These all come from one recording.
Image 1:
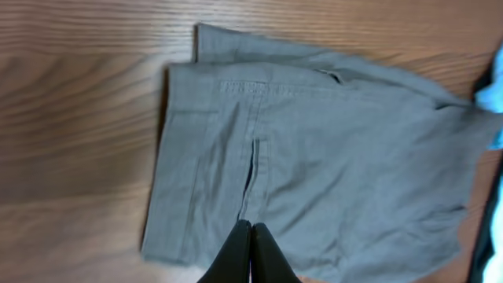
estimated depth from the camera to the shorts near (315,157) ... 0.319 m
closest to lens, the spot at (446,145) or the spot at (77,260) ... the spot at (77,260)
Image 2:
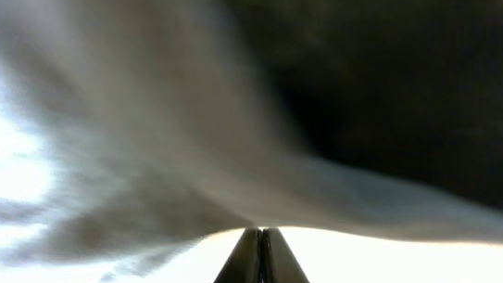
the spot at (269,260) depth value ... 0.070 m
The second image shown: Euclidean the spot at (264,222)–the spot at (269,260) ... 0.040 m
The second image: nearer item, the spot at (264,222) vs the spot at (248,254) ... the spot at (248,254)
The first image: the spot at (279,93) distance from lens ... 0.272 m
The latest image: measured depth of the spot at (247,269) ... 0.066 m
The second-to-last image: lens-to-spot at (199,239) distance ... 0.277 m
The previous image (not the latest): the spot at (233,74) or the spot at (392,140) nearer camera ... the spot at (233,74)
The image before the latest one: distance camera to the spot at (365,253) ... 0.380 m
